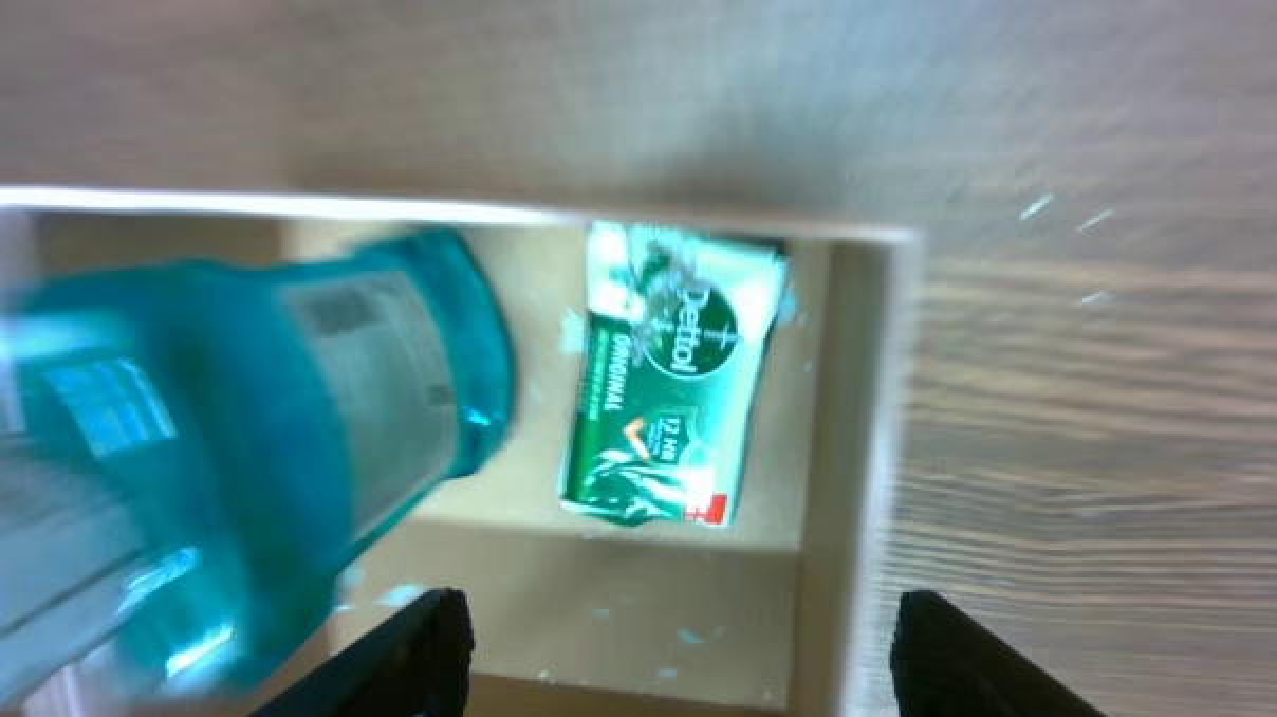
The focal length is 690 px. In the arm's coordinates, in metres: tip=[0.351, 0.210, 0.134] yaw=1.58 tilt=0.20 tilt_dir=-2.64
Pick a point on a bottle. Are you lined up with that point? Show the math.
Bottle: at (269, 398)
Where the gripper would land: (708, 400)
Offset right in the image ≈ -0.081 m
Offset up in the image ≈ 0.021 m
Image right, in the arm's axes = (cos(yaw), sin(yaw)) = (cos(1.58), sin(1.58)) = (-0.009, 1.000)
Image up, in the arm's axes = (-sin(yaw), cos(yaw)) = (-1.000, -0.009)
Move = offset right * image right + offset up * image up = -0.081 * (-0.009, 1.000) + 0.021 * (-1.000, -0.009) = (-0.020, -0.081) m
New position = tip + move = (0.351, 0.210) + (-0.020, -0.081) = (0.331, 0.129) m
Distance to move = sqrt((-0.020)^2 + (-0.081)^2) = 0.083 m
Lined up (within 0.02 m)? 0.083 >= 0.02, so no
